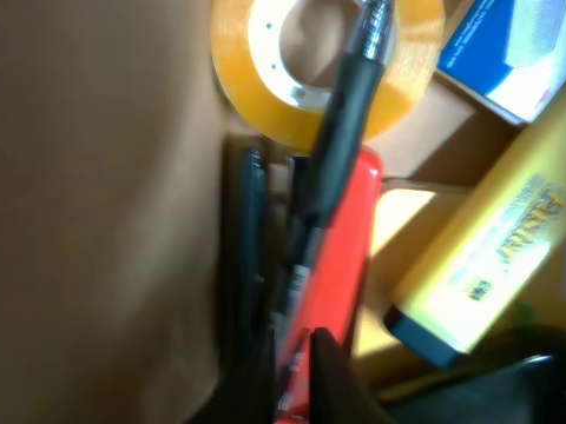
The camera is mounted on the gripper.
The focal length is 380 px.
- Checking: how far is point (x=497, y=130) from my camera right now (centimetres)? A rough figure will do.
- 11 cm
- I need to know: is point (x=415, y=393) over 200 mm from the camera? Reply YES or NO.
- NO
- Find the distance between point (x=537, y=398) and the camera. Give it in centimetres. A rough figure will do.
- 11 cm
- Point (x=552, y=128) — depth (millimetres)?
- 92 mm
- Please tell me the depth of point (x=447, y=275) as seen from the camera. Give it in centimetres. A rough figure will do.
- 10 cm
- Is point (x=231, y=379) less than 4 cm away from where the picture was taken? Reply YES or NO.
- NO
